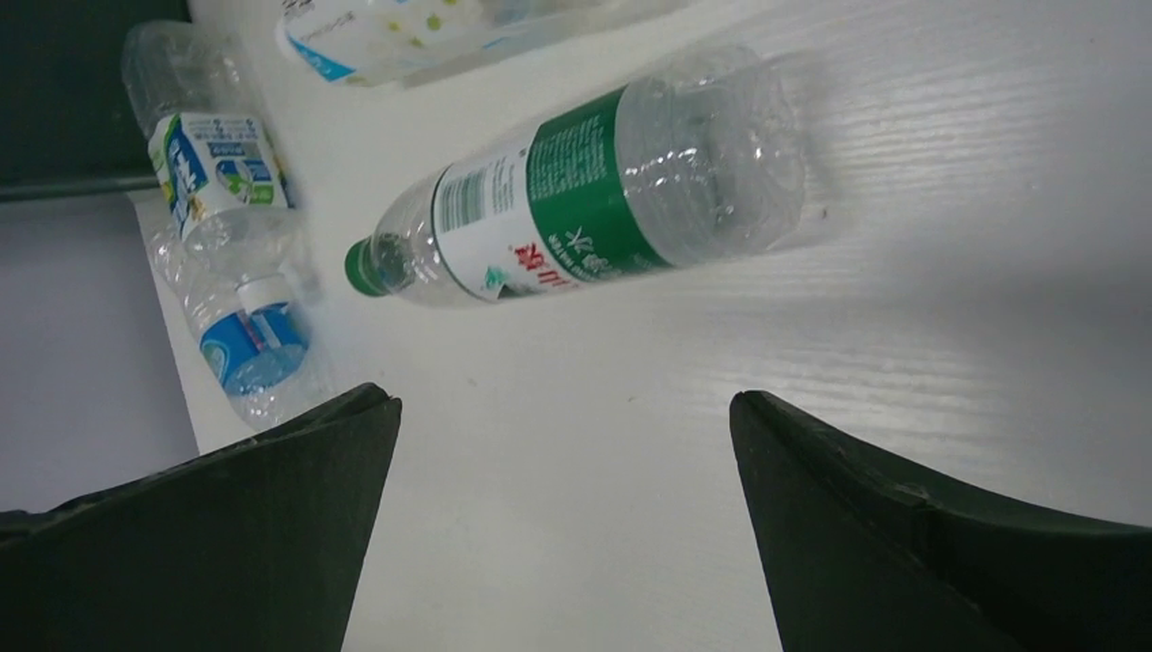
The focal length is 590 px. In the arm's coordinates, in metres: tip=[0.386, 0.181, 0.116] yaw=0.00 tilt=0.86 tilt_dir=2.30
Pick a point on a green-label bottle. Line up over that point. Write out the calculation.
Green-label bottle: pixel (599, 197)
Where the gripper would land: (730, 314)
Error right in the picture ≈ -0.018 m
Error up in the picture ≈ 0.047 m
Picture right, in the arm's axes = (cos(yaw), sin(yaw)) = (cos(0.00), sin(0.00)) = (1.000, 0.000)
Picture up, in the arm's axes = (-sin(yaw), cos(yaw)) = (0.000, 1.000)
Move = error right × picture right + error up × picture up = -0.018 × (1.000, 0.000) + 0.047 × (0.000, 1.000) = (-0.018, 0.047) m
Goal = tip + move = (0.386, 0.181) + (-0.018, 0.047) = (0.368, 0.228) m
Distance to move = √((-0.018)² + 0.047²) = 0.050 m
Lined up before moving (within 0.02 m)? 0.050 ≥ 0.02, so no
